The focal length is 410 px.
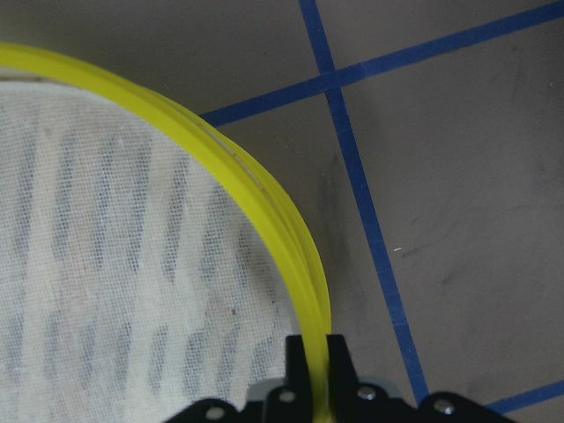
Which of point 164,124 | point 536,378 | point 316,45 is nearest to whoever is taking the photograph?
point 164,124

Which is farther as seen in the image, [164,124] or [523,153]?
[523,153]

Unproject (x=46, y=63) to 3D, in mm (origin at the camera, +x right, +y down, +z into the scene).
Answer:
(-77, -47, 130)

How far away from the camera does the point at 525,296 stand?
0.265 meters

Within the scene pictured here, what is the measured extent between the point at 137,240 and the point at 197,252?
27 mm

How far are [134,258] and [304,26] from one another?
16.9cm

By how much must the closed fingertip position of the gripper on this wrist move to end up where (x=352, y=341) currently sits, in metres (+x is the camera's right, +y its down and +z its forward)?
(0.031, 0.026, 0.105)

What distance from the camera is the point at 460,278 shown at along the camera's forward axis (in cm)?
26.3

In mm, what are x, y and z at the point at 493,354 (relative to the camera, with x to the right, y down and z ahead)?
(136, 96, 267)

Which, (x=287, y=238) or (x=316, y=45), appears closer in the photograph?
(x=287, y=238)

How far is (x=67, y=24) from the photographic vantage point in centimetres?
24.4

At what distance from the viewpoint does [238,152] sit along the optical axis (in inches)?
8.18

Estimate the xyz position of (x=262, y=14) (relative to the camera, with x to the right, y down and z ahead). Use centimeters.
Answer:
(-1.5, -11.8, 24.7)

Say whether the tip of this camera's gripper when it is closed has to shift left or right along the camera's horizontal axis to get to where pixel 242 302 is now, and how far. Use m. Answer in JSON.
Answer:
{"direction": "left", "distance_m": 0.030}

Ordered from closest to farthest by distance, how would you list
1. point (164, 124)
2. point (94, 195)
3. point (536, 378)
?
1. point (164, 124)
2. point (94, 195)
3. point (536, 378)

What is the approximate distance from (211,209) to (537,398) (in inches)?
10.09

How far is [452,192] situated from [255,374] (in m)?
0.166

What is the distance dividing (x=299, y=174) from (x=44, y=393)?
0.173 meters

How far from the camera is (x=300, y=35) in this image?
248mm

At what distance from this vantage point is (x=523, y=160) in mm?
257

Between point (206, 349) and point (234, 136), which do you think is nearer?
point (206, 349)

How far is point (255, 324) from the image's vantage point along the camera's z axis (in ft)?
0.570

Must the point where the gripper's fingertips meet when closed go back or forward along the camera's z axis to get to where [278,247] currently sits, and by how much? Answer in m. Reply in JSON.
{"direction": "back", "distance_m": 0.022}

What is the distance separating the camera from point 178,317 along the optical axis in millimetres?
176

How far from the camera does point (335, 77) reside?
250 millimetres

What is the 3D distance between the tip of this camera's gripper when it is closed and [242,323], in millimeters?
35

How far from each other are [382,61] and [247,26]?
0.085m
